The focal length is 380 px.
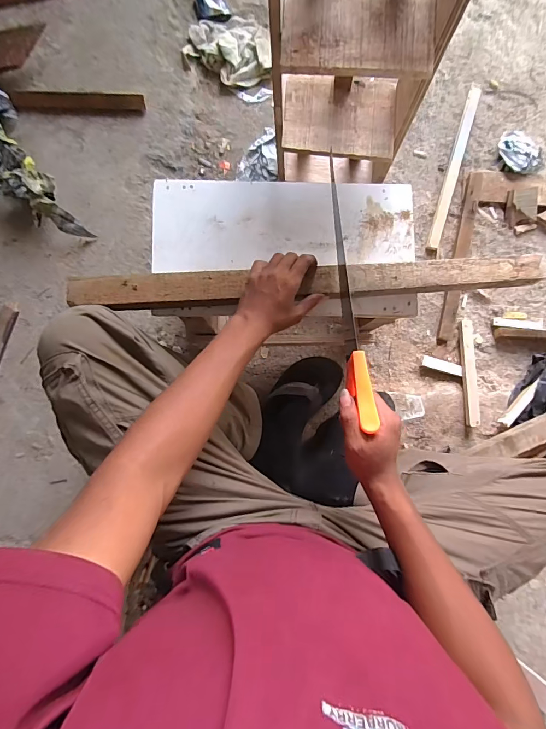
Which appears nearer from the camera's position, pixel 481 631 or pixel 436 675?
pixel 436 675

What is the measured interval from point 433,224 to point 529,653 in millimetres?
991

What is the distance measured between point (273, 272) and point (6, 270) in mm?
655

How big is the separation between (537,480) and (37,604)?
0.633m

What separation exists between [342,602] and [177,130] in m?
0.961

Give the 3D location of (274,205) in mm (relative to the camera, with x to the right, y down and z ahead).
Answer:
(6, -261, 612)

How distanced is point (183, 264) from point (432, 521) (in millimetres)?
547

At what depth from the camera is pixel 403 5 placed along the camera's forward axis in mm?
462

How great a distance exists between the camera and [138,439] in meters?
0.360

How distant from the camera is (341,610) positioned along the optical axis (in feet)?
0.946

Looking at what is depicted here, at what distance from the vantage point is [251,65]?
887 millimetres

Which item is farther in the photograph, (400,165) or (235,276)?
(400,165)

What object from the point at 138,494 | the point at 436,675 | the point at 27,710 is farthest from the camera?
the point at 138,494

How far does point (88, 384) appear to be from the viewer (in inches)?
18.92

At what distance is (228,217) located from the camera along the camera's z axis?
613 millimetres

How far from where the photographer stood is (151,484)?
0.341m

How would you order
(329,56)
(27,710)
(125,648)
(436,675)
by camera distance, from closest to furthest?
(27,710), (125,648), (436,675), (329,56)

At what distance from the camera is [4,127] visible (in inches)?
33.73

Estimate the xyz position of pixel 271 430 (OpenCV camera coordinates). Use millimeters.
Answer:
(2, 134, 790)

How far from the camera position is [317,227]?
61.2 cm

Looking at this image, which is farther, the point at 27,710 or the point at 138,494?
the point at 138,494

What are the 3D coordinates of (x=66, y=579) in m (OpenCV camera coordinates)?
(-0.123, 0.129, 0.246)

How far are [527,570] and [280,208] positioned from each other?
0.655 metres
